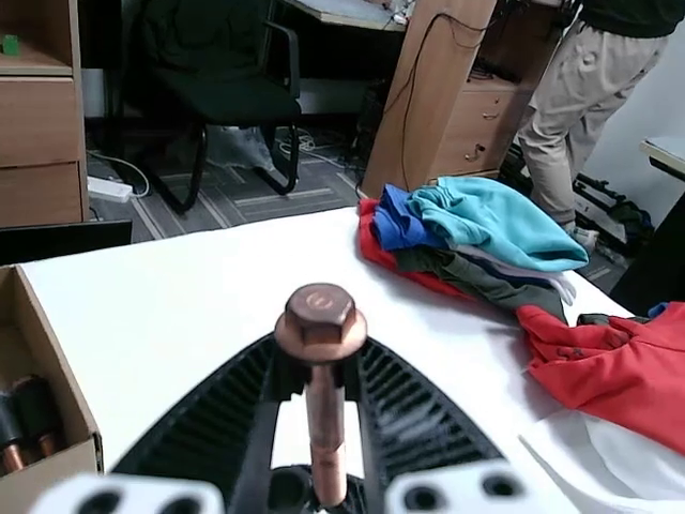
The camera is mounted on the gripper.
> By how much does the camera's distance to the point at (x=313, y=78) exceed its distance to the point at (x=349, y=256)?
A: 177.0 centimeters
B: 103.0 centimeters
A: 177.0 centimeters
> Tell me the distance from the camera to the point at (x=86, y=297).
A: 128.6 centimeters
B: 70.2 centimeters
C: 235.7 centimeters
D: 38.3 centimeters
D: 38.3 centimeters
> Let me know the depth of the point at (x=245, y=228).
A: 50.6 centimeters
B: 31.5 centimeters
A: 50.6 centimeters
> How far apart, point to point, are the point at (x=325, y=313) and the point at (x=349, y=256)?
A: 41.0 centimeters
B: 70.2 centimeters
A: 41.0 centimeters
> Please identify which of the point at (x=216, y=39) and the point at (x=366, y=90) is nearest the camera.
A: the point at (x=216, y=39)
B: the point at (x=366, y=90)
A: the point at (x=216, y=39)
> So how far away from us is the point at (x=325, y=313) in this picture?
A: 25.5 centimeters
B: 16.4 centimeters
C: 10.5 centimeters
C: 10.5 centimeters
